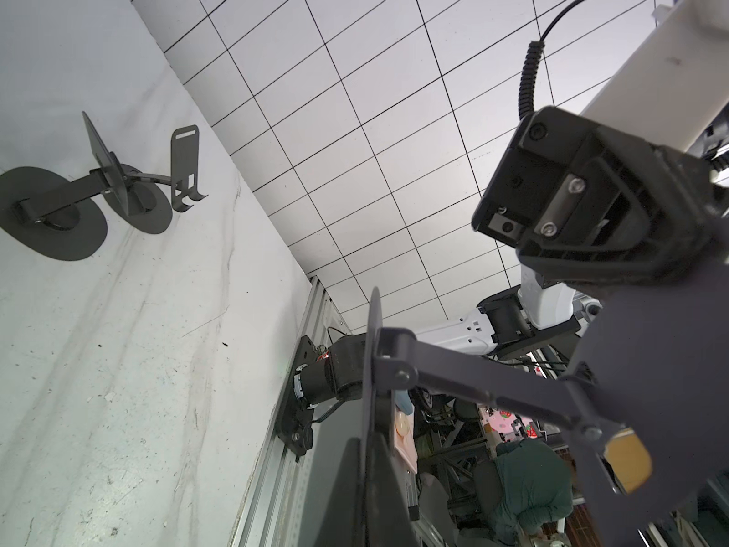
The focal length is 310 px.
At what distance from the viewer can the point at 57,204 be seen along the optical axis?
0.253 meters

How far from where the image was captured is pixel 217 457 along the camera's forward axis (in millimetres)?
323

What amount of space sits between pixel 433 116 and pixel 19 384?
2.144ft

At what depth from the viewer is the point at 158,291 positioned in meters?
0.325

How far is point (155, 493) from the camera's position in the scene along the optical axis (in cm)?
25.5

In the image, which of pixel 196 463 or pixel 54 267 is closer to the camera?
pixel 54 267

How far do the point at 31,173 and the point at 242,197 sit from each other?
12.35 inches

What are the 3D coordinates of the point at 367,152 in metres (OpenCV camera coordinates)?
(0.005, -0.235, 0.637)

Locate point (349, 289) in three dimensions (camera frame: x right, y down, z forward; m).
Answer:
(-0.039, 0.039, 0.787)

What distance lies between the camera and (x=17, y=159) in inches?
9.63

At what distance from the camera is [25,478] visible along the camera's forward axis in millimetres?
188

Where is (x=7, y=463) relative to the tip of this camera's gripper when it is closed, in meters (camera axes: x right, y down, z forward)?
(-0.222, 0.061, 0.088)

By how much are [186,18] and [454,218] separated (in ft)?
2.059

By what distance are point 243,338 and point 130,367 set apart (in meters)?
0.160

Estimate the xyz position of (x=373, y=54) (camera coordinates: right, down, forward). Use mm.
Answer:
(16, -373, 563)

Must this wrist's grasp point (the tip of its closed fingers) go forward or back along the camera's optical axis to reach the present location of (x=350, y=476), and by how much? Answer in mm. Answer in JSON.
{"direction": "back", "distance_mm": 20}

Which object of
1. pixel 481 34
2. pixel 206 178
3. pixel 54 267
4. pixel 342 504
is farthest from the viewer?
pixel 481 34

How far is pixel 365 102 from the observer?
59.8 cm

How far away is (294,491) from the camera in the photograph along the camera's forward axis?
1.351 ft

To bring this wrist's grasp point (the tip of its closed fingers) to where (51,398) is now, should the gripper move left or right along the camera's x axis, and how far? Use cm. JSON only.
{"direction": "left", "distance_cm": 22.4}

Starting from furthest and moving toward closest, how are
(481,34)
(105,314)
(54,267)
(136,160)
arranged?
(481,34)
(136,160)
(105,314)
(54,267)

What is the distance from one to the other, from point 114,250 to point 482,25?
0.638m

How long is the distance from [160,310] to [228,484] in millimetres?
189

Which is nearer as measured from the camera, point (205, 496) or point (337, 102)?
point (205, 496)

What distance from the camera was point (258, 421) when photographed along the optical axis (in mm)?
398

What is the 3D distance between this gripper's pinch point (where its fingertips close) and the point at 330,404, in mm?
493

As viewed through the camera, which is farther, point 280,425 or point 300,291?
point 300,291
